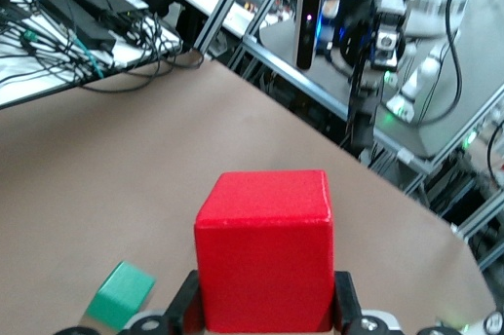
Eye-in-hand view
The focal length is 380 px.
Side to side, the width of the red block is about 5 cm.
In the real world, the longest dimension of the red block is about 7 cm.
